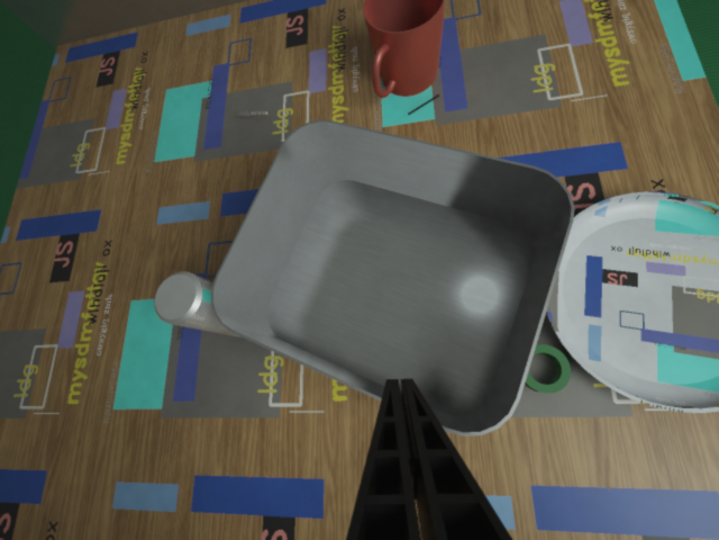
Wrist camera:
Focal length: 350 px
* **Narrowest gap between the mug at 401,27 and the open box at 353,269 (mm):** 104 millimetres
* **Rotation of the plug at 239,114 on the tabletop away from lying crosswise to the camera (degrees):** 7°
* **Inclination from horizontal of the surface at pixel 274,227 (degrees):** 90°
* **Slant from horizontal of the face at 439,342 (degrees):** 0°
